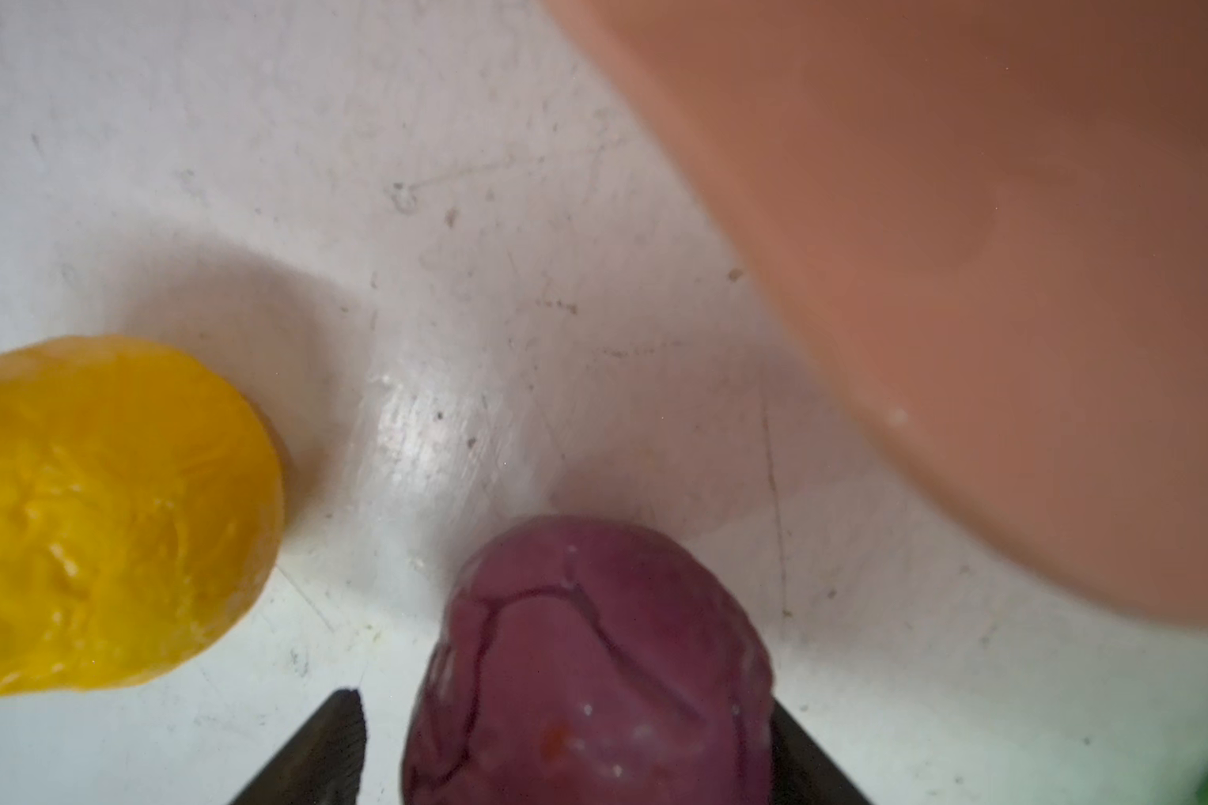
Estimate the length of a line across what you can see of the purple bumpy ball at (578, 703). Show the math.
Actual size ≈ 5.0 cm
Endpoints: (417, 703), (774, 703)
Size in pixels = 774 - 417 = 357 px
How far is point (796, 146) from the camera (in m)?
0.082
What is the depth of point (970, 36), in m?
0.073
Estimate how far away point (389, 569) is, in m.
0.115
